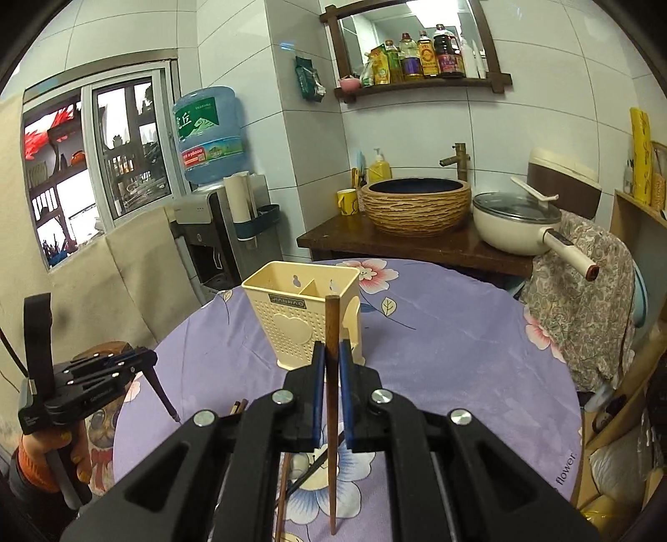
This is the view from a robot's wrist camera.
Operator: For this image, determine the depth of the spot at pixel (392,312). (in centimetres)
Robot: 46.5 centimetres
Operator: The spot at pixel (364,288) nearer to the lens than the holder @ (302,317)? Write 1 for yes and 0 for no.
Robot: 0
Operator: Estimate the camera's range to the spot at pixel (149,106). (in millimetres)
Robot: 730 millimetres
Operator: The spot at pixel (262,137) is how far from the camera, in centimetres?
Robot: 85.6 centimetres
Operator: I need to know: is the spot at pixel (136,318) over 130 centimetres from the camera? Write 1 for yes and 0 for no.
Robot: 0
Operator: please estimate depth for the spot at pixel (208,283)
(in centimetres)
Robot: 108.0 centimetres
